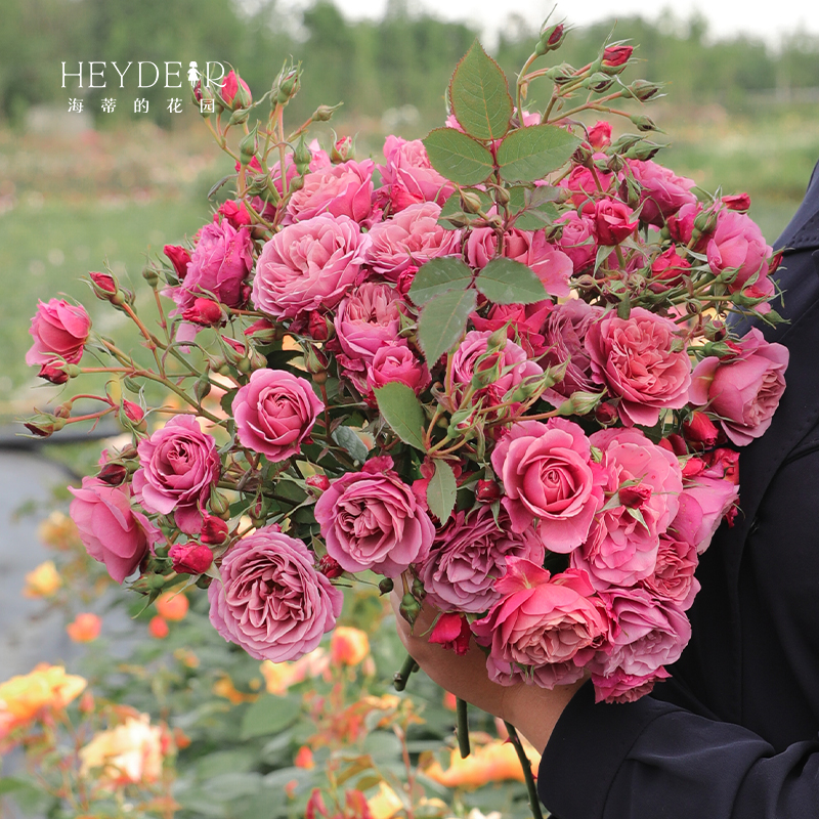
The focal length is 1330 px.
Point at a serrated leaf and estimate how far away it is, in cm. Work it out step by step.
Pixel: (480, 95)
Edge pixels: (472, 44), (489, 138)
Size in the image = sqrt((489 - 472)**2 + (138 - 44)**2) = 96 px
Real size ~ 5.0 cm
Distance from the camera = focal length * real size / size in the image = 1330 * 5.0 / 96 = 69.3 cm
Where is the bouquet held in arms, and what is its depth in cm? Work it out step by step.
Pixel: (436, 383)
Edge pixels: (37, 434), (774, 321)
Size in the image = sqrt((774 - 37)**2 + (434 - 321)**2) = 746 px
Real size ~ 42.3 cm
Distance from the camera = focal length * real size / size in the image = 1330 * 42.3 / 746 = 75.4 cm
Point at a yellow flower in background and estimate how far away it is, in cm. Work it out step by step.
Pixel: (125, 753)
Edge pixels: (80, 767), (161, 742)
Size in the image = sqrt((161 - 80)**2 + (767 - 742)**2) = 85 px
Real size ~ 8.1 cm
Distance from the camera = focal length * real size / size in the image = 1330 * 8.1 / 85 = 126.7 cm
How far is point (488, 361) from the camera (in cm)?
71.1
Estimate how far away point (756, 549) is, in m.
0.81
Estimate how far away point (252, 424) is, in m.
0.72
